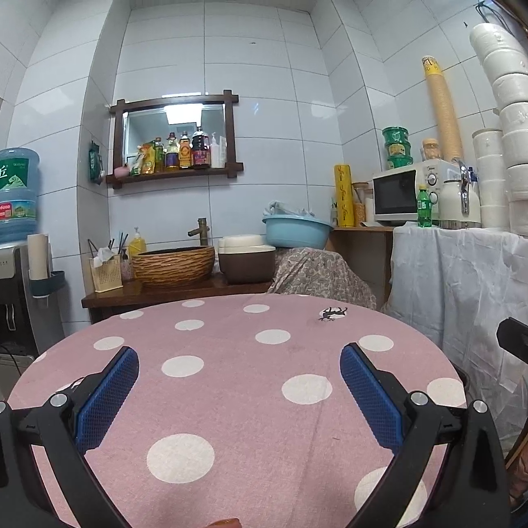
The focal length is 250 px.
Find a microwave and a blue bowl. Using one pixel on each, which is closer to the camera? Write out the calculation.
Microwave: pixel (402, 196), depth ≈ 89.2 cm
Blue bowl: pixel (298, 229), depth ≈ 106.7 cm
Compare the depths: 89.2 < 106.7
Closer: microwave
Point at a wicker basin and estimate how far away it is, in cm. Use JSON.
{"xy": [175, 267], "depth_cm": 96.2}
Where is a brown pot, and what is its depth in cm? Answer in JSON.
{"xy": [247, 262], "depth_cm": 94.6}
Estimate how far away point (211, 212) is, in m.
1.369
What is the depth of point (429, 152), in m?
0.741
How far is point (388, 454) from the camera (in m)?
0.165
